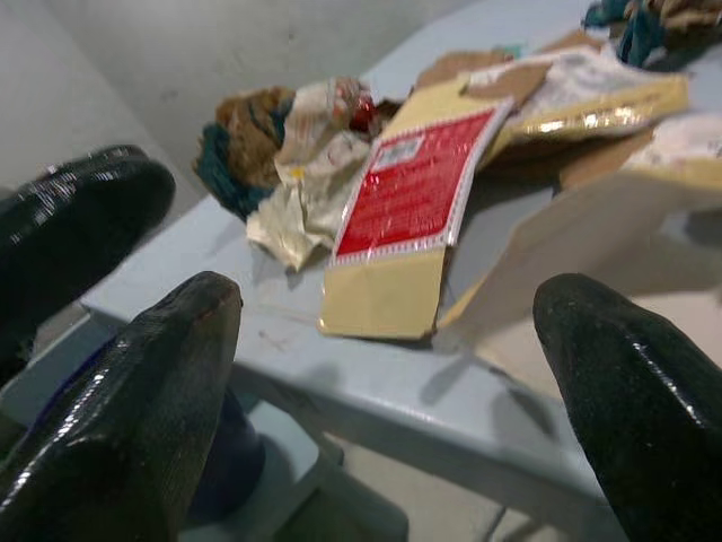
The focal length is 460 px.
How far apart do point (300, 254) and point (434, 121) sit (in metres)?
0.106

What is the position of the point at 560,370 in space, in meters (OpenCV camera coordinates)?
(0.040, 0.021, 0.091)

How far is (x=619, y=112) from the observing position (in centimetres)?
18.7

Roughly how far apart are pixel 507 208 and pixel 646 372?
0.161m

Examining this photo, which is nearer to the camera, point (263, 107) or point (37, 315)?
point (37, 315)

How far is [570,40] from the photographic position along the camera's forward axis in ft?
0.941

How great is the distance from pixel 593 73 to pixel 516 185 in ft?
0.213

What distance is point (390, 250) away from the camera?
192 mm

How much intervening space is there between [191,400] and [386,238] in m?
0.137

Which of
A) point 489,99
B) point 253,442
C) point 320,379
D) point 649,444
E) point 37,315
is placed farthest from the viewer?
point 253,442

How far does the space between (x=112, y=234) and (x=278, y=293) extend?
0.480 feet

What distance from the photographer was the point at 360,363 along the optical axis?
0.615 ft

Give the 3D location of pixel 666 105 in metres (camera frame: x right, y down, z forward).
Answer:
(0.122, -0.063, 0.183)

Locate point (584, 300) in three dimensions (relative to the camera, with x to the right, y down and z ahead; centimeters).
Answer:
(4.1, 0.7, 8.4)

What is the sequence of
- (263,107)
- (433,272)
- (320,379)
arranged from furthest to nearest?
(263,107)
(320,379)
(433,272)

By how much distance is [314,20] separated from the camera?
3.402 feet

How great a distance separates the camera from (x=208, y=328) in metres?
0.080

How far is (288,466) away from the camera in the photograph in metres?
0.844

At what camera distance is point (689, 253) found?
0.459ft

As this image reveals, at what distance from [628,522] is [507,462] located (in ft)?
0.188

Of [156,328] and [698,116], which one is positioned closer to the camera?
[156,328]

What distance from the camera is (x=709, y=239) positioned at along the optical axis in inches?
5.53

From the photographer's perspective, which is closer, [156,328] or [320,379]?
[156,328]
